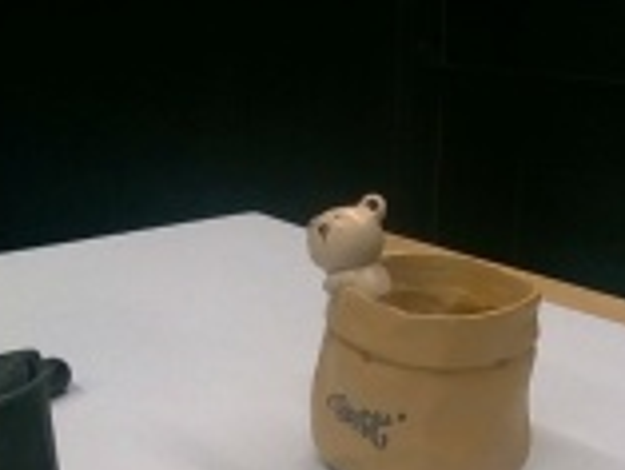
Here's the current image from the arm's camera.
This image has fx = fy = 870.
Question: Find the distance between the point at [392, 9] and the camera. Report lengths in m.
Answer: approximately 1.58 meters

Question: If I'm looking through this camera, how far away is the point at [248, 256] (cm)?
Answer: approximately 63 centimeters

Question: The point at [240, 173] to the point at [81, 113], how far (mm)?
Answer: approximately 299 millimeters

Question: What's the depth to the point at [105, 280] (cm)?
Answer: approximately 57 centimeters

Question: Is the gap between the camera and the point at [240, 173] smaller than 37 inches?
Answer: no

